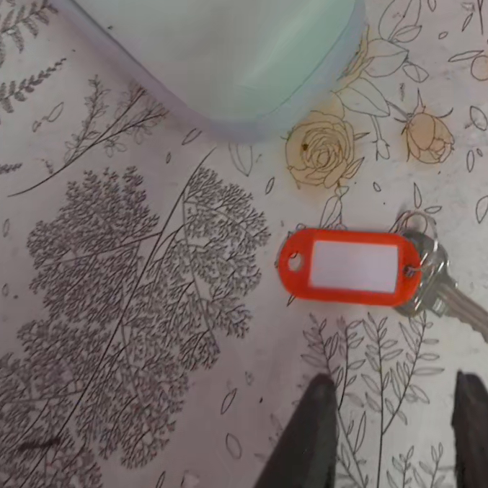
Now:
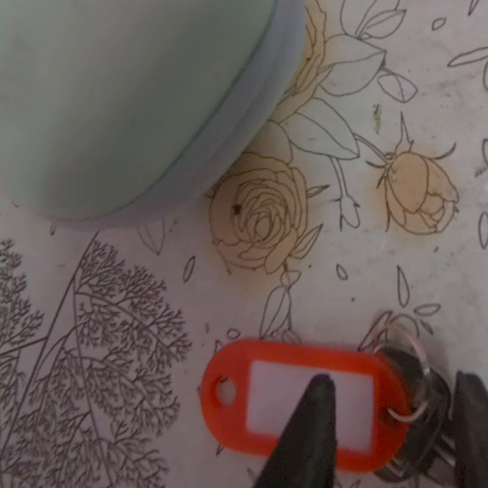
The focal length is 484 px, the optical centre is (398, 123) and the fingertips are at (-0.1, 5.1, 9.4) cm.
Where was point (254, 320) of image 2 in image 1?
[316, 218]
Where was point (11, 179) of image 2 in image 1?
[199, 93]
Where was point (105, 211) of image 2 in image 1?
[251, 118]
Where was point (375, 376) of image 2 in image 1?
[399, 246]
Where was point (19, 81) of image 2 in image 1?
[216, 34]
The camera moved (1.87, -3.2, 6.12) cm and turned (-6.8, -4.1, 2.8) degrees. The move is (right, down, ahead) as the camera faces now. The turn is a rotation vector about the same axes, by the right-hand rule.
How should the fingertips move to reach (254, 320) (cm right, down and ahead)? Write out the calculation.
Same point in image 1: (316, 218)
Lens distortion: small
Corrected for the turn = (316, 218) rotated by (6.8, 4.1, -2.8) degrees = (356, 162)
Shift in y = 162 - 320 = -158 px
Pixels from centre = 162 - 123 = 39 px
Depth = (focal length × move down - pixels from centre × move ahead) / shift = (484 × (-3.2) - 39 × 6.12) / (-158) = (-1548.8 - 238.68) / (-158) = -1787.48 / (-158) = 11.3 cm
Right of the camera ≈ -3.3 cm
Down from the camera ≈ 4.3 cm
Offset = (right, down, depth) - fingertips = (-3.3, 4.3, 11.3) - (-0.1, 5.1, 9.4) = (-3.2, -0.8, 1.9) cm
If I closed now, would that point be between the fingertips? no
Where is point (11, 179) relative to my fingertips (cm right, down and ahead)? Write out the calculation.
Same point in image 1: (199, 93)
Lens distortion: small
Corrected for the turn = (199, 93) rotated by (6.8, 4.1, -2.8) degrees = (234, 45)
Shift in x = 234 - 11 = 223 px
Pixels from centre = 234 - 398 = -164 px
Depth = (focal length × move right - pixels from centre × move ahead) / shift = (484 × 1.87 - (-164) × 6.12) / 223 = (905.08 - (-1003.68)) / 223 = 1908.76 / 223 = 8.6 cm
Right of the camera = (x - centre x) × depth / focal length = (11 - 398) × 8.6 / 484 = -6.9 cm
Down from the camera = (y - centre y) × depth / focal length = (179 - 123) × 8.6 / 484 = 1.0 cm
Offset = (right, down, depth) - fingertips = (-6.9, 1.0, 8.6) - (-0.1, 5.1, 9.4) = (-6.8, -4.1, -0.8) cm
If I closed now, would that point be between the fingertips? no
